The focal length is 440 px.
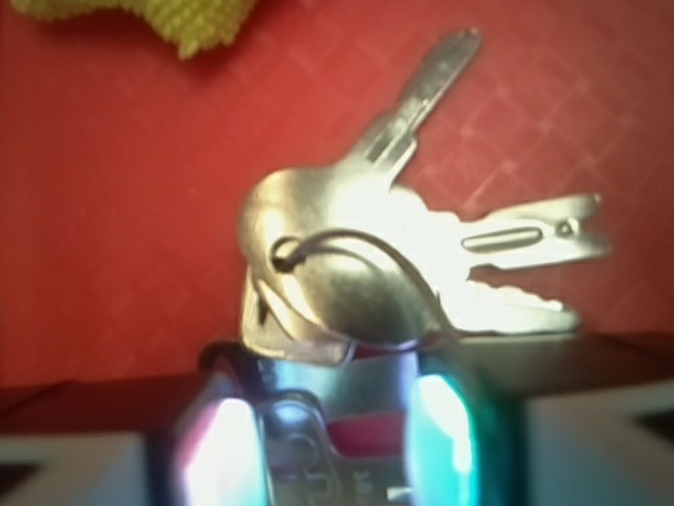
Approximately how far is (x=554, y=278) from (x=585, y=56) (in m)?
0.033

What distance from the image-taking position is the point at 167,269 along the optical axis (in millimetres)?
76

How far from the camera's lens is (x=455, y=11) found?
67 mm

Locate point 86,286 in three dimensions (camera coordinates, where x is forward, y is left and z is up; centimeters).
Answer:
(7.9, 4.6, -0.6)

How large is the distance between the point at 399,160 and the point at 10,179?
0.076 metres

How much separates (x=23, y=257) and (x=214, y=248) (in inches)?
1.61

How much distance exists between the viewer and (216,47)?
0.074 meters

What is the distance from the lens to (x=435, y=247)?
0.217ft

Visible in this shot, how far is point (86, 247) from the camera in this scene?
7.9 cm

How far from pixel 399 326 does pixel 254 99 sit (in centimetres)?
4.4

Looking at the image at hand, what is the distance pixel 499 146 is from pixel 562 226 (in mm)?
15

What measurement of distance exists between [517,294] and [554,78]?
0.107ft

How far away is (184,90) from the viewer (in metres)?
0.075

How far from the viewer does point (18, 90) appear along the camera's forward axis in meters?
0.083

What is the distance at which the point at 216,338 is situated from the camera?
0.241ft

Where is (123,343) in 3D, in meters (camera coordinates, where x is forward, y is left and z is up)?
(0.077, 0.038, -0.016)

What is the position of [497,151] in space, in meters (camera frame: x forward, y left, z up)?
(0.066, -0.024, 0.015)

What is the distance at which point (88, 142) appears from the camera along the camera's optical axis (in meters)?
0.079
